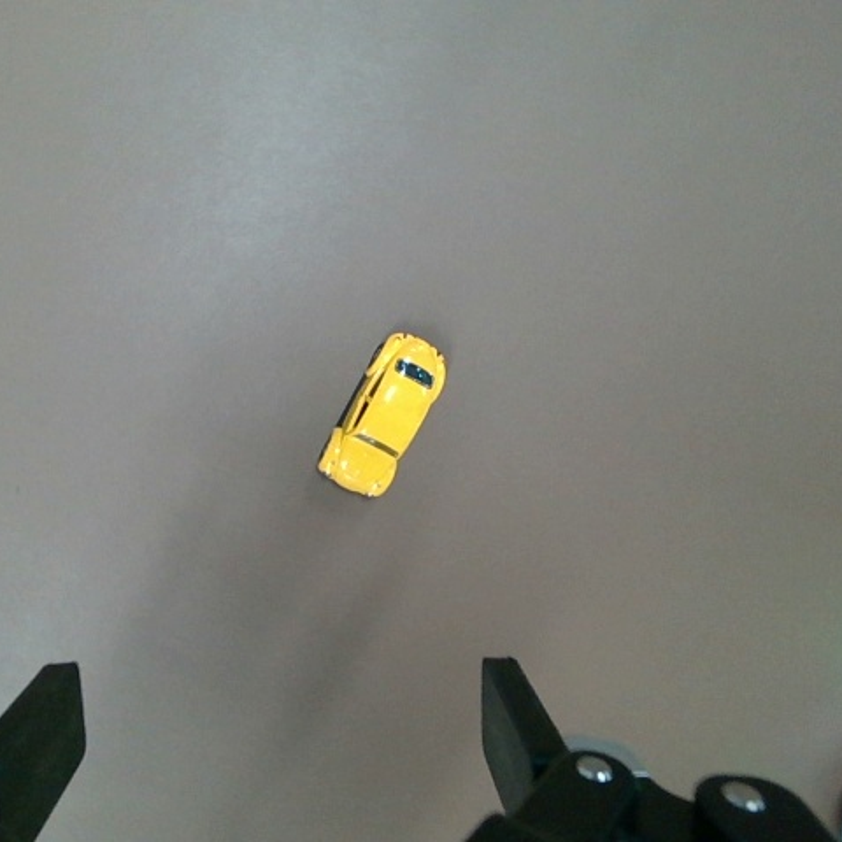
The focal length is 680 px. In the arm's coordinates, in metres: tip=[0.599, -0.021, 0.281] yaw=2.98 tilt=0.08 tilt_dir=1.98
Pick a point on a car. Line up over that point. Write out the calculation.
Car: at (383, 414)
Going straight down, the gripper lands at: (287, 434)
Offset right in the image ≈ 0.058 m
Offset up in the image ≈ 0.018 m
Image right, in the arm's axes = (cos(yaw), sin(yaw)) = (cos(2.98), sin(2.98)) = (-0.987, 0.161)
Image up, in the arm's axes = (-sin(yaw), cos(yaw)) = (-0.161, -0.987)
Move = offset right · image right + offset up · image up = 0.058 · (-0.987, 0.161) + 0.018 · (-0.161, -0.987) = (-0.060, -0.008) m
Target = tip + move = (0.599, -0.021) + (-0.060, -0.008) = (0.539, -0.029) m
Length of the move = √((-0.060)² + (-0.008)²) = 0.061 m
Lined up to begin with (within 0.02 m)? 0.061 ≥ 0.02, so no
